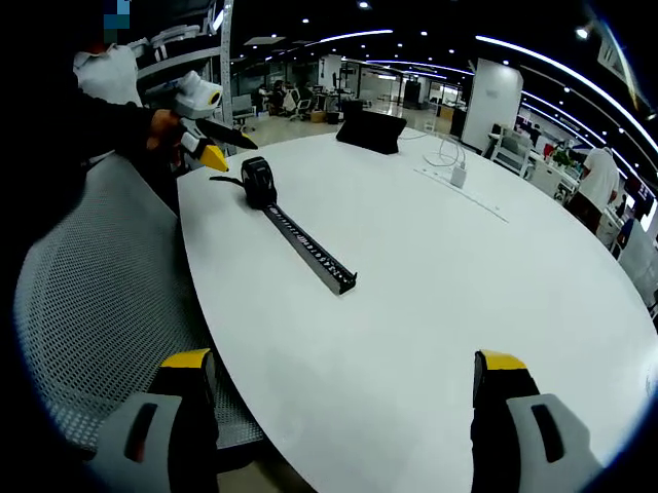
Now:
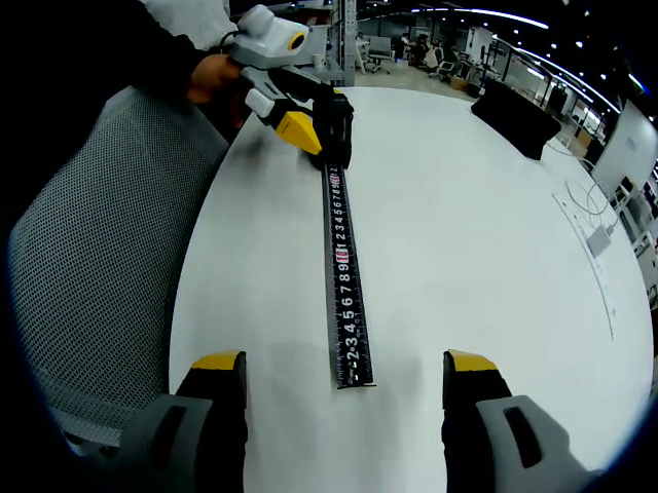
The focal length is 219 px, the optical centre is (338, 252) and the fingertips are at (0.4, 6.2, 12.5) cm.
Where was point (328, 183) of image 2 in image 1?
[273, 214]
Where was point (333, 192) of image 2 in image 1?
[278, 216]
